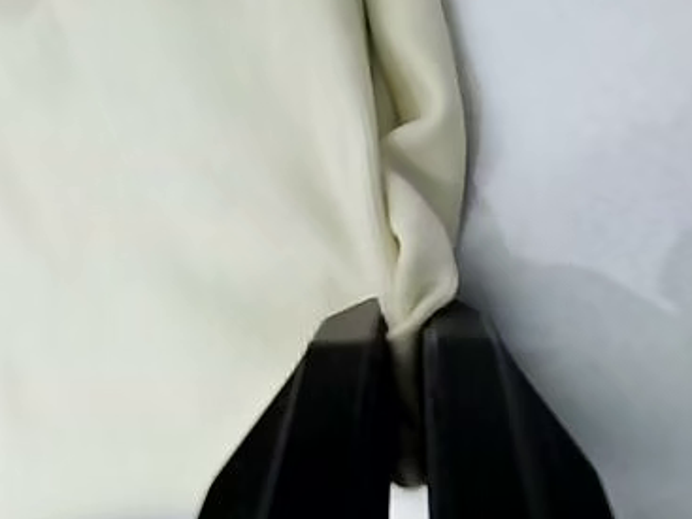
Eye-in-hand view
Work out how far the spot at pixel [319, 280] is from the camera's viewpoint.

Somewhere near 4.3 in.

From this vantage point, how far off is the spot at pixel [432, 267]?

Roughly 3.4 in.

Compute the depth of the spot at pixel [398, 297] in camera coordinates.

3.4 in or so.

